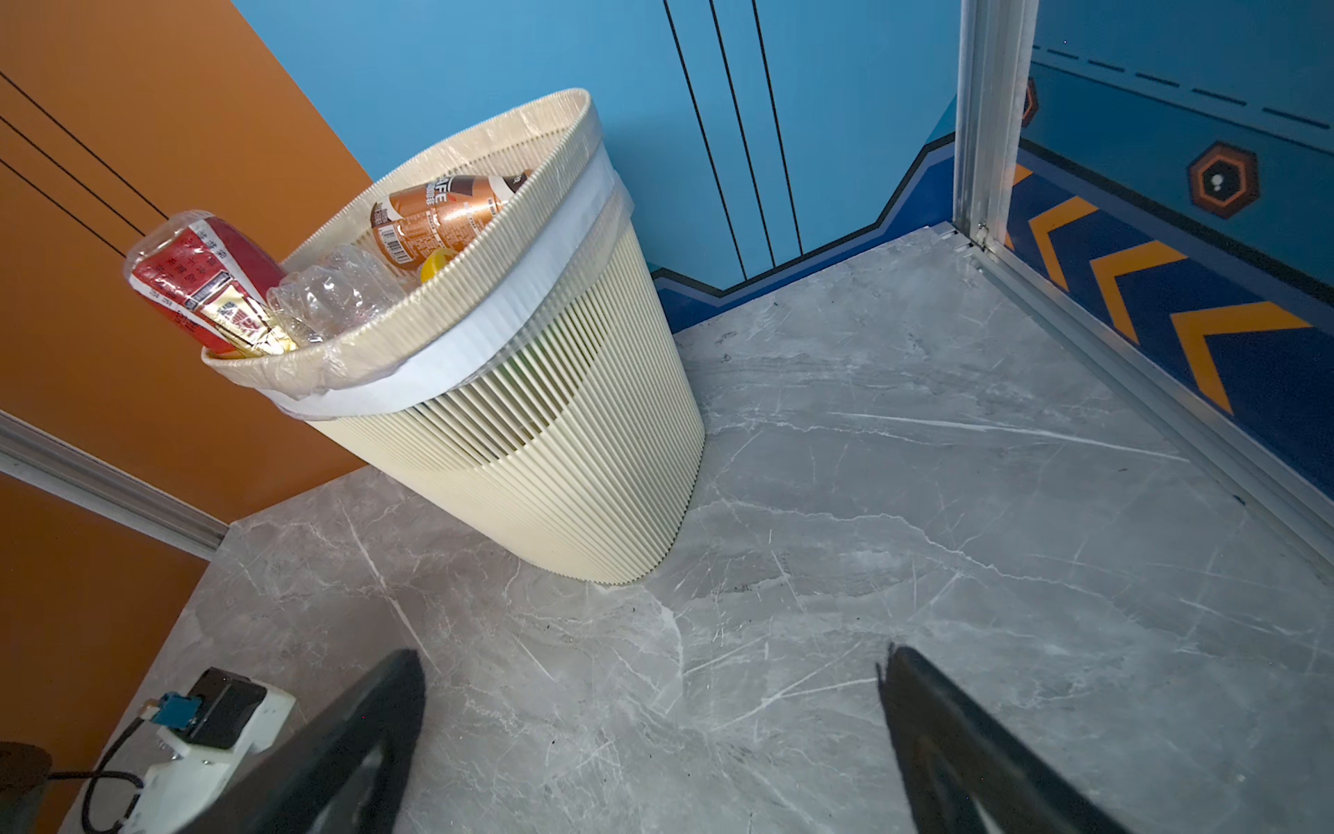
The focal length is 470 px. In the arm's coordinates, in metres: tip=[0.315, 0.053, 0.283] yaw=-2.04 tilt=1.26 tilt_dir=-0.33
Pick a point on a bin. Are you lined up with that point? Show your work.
Bin: pixel (511, 389)
Going straight down, the gripper lands at: (830, 809)
Error right in the image ≈ -0.094 m
Error up in the image ≈ 0.148 m
Image right, in the arm's axes = (cos(yaw), sin(yaw)) = (cos(-2.04), sin(-2.04)) = (-0.452, -0.892)
Image up, in the arm's axes = (-sin(yaw), cos(yaw)) = (0.892, -0.452)
Move = error right × image right + error up × image up = -0.094 × (-0.452, -0.892) + 0.148 × (0.892, -0.452) = (0.175, 0.017) m
Goal = tip + move = (0.315, 0.053) + (0.175, 0.017) = (0.490, 0.070) m
Length of the move = √(0.175² + 0.017²) = 0.176 m
Lined up (within 0.02 m)? 0.176 ≥ 0.02, so no
